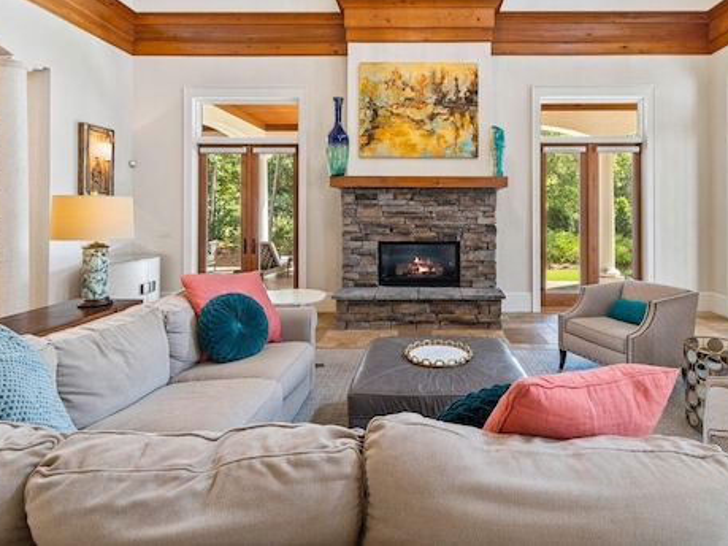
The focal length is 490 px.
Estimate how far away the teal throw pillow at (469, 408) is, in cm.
133.5
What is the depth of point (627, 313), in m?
3.846
